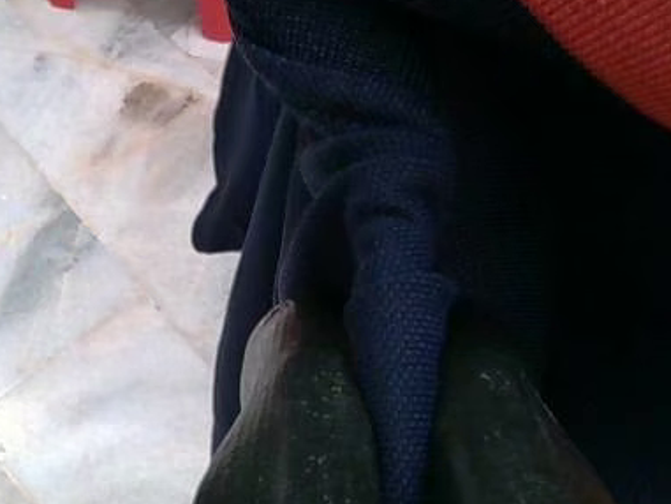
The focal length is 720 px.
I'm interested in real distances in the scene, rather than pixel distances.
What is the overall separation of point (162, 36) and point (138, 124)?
0.654 ft

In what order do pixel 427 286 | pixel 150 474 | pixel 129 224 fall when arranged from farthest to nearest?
pixel 129 224
pixel 150 474
pixel 427 286

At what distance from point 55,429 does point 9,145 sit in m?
0.45

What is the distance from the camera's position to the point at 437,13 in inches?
3.12

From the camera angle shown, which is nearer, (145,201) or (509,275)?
(509,275)

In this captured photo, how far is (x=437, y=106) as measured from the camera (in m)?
0.09

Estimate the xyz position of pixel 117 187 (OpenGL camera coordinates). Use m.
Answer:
(-0.320, 0.094, -1.042)

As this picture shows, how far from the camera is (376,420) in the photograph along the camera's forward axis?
62 millimetres

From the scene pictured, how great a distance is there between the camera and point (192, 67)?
1.19m

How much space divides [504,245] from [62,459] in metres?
0.85

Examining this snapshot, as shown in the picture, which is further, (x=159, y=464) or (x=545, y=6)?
(x=159, y=464)

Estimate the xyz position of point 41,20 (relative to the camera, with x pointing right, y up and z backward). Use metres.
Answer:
(-0.490, 0.386, -1.188)

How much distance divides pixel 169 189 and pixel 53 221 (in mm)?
170

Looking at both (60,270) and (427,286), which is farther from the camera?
(60,270)

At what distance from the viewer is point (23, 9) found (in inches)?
47.08

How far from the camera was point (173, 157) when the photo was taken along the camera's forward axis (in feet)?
3.57

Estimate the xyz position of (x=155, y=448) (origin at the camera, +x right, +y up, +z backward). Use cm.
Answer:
(-21.9, -24.0, -85.3)

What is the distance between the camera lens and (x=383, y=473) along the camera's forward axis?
0.06 metres

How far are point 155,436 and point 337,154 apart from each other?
2.763ft

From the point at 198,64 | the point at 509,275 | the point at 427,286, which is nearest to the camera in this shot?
the point at 427,286

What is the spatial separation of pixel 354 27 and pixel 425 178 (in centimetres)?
1.9

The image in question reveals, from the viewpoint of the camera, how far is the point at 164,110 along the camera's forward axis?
1132mm

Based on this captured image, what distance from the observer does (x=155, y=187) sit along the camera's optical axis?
105.4 centimetres
